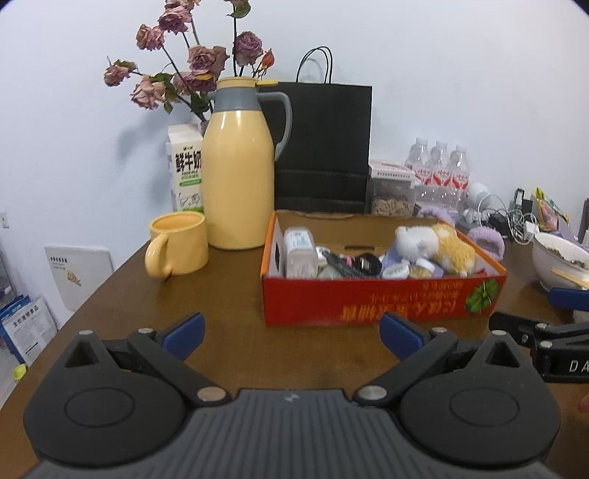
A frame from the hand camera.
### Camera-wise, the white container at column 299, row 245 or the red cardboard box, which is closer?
the red cardboard box

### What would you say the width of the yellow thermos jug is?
approximately 133 millimetres

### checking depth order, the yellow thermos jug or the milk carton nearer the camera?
the yellow thermos jug

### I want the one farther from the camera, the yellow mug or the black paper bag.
the black paper bag

